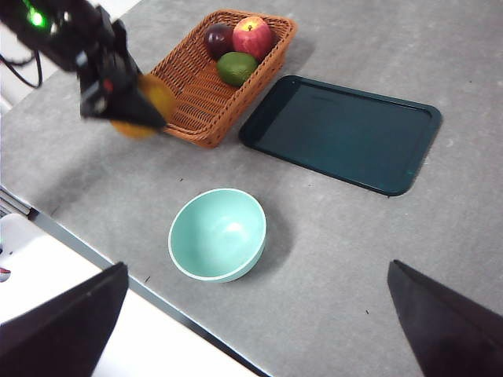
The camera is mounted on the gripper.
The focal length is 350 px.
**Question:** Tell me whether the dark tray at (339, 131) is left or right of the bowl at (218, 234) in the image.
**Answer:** right

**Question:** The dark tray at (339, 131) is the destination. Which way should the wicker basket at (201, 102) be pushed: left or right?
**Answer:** right

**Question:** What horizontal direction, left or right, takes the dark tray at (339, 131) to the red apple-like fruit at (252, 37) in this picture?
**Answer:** left

